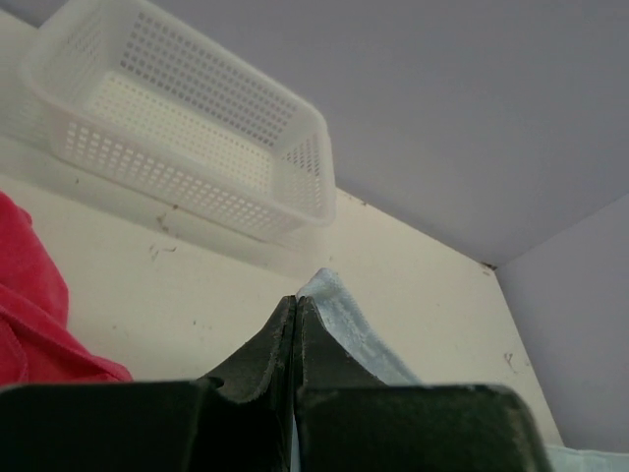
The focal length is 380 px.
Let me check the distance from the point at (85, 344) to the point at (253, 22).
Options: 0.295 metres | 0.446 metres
0.446 metres
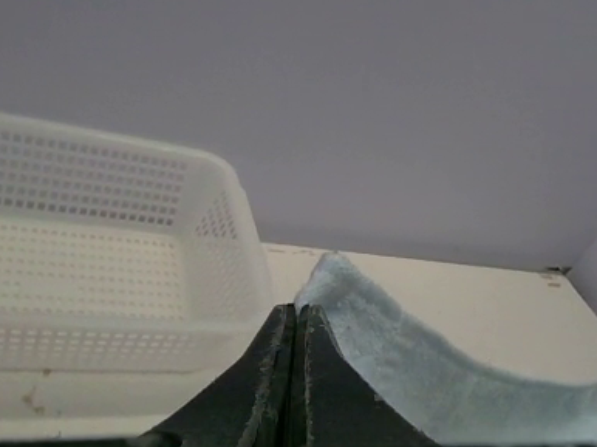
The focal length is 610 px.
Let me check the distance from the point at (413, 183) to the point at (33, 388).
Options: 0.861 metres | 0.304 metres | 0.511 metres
0.511 metres
